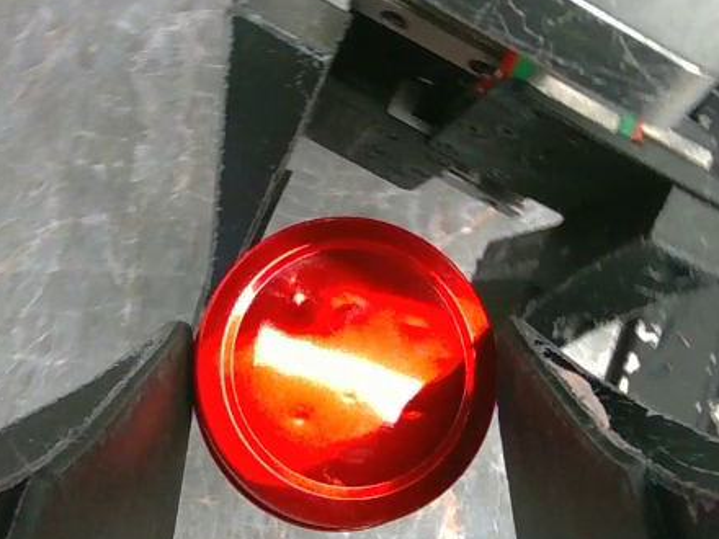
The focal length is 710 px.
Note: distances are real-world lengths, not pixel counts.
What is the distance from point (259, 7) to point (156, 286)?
233 mm

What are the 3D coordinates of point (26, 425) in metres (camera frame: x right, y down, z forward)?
(-0.043, 0.020, 0.091)

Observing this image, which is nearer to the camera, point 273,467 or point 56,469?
point 56,469

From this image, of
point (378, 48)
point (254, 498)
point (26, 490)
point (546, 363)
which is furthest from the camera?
point (378, 48)

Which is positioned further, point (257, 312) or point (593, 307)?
point (593, 307)

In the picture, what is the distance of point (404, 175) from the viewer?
20.9cm

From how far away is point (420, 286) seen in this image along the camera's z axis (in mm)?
147

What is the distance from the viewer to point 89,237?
1.105 feet

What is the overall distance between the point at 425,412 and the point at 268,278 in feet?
0.134

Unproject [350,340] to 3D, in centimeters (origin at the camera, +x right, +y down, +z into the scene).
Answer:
(-0.2, 1.4, 14.2)

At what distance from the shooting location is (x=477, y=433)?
0.142 meters

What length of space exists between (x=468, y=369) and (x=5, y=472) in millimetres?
92

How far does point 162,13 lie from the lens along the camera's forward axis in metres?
0.366

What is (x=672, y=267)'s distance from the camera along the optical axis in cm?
13.9

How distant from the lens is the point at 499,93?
0.441 feet

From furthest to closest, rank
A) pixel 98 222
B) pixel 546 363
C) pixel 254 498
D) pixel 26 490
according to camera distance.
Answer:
1. pixel 98 222
2. pixel 254 498
3. pixel 546 363
4. pixel 26 490

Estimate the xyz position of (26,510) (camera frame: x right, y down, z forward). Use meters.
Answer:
(-0.031, 0.023, 0.067)

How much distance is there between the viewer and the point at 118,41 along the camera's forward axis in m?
0.360

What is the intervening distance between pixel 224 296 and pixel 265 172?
34 millimetres

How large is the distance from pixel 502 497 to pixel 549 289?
190mm

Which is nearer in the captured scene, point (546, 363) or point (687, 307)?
point (546, 363)

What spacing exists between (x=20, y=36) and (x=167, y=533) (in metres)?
0.324

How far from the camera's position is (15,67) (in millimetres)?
353
